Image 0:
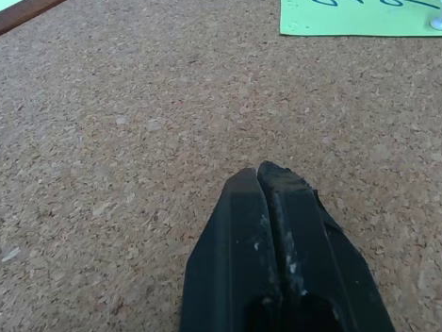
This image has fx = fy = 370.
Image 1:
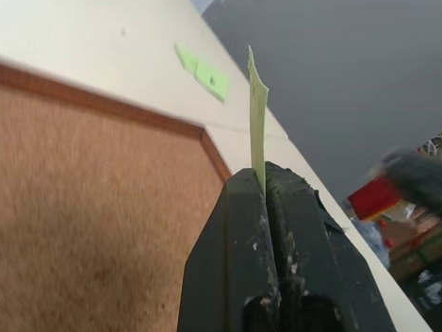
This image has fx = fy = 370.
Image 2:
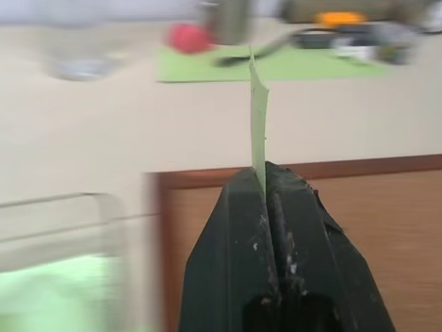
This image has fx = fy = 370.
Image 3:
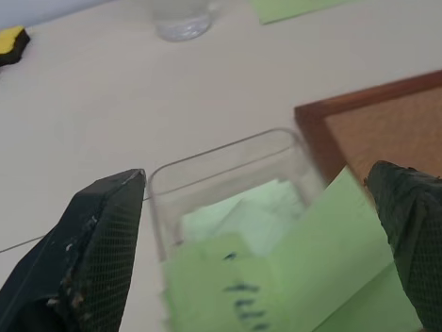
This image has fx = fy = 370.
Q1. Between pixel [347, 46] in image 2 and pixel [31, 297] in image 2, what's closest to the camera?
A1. I'd say pixel [31, 297] in image 2.

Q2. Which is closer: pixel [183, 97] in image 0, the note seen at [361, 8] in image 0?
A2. That would be pixel [183, 97] in image 0.

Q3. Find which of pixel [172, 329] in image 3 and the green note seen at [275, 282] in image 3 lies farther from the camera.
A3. It's the green note seen at [275, 282] in image 3.

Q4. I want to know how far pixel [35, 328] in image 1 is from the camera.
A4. Pixel [35, 328] in image 1 sits about 12.6 centimeters away.

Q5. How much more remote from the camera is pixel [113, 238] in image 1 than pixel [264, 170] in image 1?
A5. Around 9.1 centimeters, I think.

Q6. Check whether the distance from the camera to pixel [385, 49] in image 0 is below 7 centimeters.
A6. no

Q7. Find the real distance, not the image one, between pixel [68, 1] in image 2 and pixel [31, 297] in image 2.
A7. 28.9 centimeters or so.

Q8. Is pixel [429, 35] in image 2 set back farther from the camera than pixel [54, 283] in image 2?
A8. yes

